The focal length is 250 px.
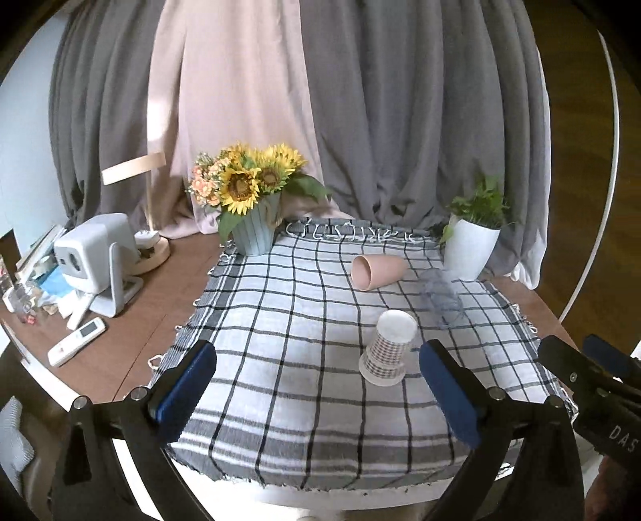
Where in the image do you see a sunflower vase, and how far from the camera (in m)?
[253,200], 0.445 m

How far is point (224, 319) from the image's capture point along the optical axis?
1.344ft

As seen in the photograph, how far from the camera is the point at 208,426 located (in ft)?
0.795

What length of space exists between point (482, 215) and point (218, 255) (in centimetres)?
67.6

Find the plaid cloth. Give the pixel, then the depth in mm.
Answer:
(281, 321), 415 mm

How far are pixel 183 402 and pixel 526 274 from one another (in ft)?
2.763

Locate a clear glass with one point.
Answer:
(441,295)

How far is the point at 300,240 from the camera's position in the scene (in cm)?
69.0

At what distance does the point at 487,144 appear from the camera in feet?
1.526

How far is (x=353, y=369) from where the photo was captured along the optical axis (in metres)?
0.339

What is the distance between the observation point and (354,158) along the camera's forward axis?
59.3 centimetres

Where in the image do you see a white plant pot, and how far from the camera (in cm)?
(473, 245), 49.9 cm

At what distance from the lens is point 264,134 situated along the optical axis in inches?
22.85

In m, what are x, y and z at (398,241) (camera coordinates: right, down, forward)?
(0.241, -0.091, 0.698)

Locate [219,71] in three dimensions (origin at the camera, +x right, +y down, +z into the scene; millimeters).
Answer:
(-255, -522, 445)

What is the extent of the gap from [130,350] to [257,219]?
39.2 cm

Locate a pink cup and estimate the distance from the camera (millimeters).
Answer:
(377,271), 472 millimeters

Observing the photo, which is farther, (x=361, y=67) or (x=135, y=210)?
(x=135, y=210)

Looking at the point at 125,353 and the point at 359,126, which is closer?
the point at 125,353

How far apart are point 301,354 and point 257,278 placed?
22.4cm

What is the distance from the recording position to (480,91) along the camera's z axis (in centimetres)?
39.5

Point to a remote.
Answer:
(76, 341)

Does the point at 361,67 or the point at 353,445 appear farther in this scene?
the point at 361,67
